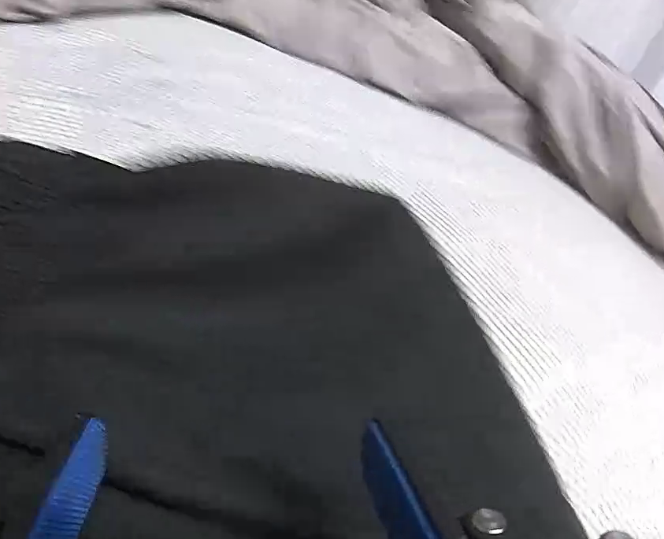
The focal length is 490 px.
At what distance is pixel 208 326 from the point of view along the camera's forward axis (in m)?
0.234

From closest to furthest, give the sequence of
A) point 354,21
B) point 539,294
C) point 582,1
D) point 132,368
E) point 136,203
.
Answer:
point 132,368, point 136,203, point 539,294, point 354,21, point 582,1

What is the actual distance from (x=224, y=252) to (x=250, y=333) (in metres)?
0.060

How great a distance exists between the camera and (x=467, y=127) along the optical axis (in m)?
0.822

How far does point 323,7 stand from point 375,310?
630 millimetres

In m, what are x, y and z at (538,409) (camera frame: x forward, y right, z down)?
(0.338, 0.162, 0.102)

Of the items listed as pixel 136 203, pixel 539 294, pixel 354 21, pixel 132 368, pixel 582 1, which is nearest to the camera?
pixel 132 368

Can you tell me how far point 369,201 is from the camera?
0.397m

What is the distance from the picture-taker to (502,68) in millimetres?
800

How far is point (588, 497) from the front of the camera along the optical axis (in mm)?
289

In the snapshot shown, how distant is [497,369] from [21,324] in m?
0.287

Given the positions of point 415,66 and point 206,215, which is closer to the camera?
point 206,215

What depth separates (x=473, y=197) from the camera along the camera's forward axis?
1.933ft

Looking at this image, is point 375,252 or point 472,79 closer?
point 375,252

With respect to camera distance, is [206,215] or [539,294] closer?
[206,215]

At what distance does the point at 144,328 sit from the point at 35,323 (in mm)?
53

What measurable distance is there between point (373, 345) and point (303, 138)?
307 millimetres

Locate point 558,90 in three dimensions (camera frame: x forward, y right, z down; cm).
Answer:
(77.5, 42.2, -32.1)

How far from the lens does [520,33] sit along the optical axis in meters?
0.787

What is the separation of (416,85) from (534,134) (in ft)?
0.803

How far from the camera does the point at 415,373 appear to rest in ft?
0.902

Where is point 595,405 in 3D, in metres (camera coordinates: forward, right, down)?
(0.380, 0.243, 0.114)

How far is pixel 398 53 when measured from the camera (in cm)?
75.2
